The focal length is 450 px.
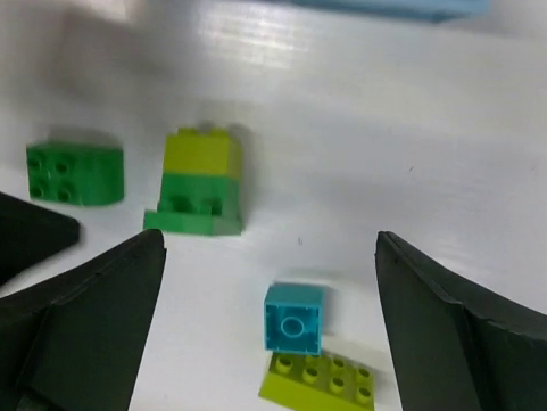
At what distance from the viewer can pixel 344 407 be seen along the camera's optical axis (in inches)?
9.88

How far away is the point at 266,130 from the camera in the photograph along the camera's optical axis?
23.8 centimetres

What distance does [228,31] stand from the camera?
8.82 inches

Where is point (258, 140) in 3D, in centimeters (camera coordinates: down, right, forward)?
(-3.5, -0.8, 24.0)

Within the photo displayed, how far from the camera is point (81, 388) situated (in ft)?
0.311

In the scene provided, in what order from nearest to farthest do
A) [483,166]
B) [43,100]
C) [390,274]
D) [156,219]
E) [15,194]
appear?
1. [390,274]
2. [156,219]
3. [483,166]
4. [43,100]
5. [15,194]

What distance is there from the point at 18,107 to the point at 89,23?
2.65 inches

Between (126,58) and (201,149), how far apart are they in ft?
0.234

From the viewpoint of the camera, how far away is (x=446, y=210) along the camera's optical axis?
236mm

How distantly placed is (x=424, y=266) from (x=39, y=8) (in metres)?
0.239

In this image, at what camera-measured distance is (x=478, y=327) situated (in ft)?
0.238

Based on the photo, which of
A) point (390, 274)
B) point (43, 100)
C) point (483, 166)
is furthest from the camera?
point (43, 100)

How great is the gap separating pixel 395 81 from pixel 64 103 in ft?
0.597

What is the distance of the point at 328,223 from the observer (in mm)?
250

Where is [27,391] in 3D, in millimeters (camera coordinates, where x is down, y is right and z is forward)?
(31, -41, 76)

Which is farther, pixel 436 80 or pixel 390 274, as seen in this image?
pixel 436 80

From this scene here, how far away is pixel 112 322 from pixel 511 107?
203 millimetres

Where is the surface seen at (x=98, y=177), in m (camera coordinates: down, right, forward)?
(-0.016, -0.097, 0.248)

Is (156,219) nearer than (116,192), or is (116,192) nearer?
(156,219)

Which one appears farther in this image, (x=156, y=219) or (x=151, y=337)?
(x=151, y=337)

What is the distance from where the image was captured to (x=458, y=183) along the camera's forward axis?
0.757 feet

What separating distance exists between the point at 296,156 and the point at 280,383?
12.6 cm

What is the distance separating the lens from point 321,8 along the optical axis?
213 mm
